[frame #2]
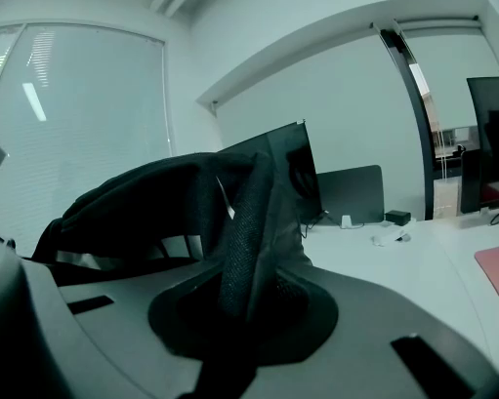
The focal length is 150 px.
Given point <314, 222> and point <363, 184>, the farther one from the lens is point <314, 222>.
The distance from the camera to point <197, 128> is 102.9 cm.
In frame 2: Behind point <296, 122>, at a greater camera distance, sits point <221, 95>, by 57.2 cm.
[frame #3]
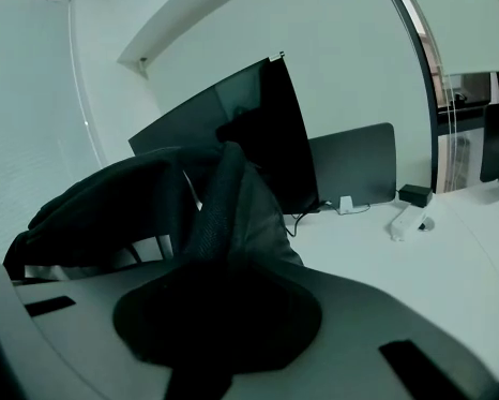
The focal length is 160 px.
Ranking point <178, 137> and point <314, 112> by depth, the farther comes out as point <314, 112>.
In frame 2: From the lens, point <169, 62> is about 80.9 cm away.
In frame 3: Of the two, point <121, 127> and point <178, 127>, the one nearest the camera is point <178, 127>.
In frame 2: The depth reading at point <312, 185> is 49.9 cm.
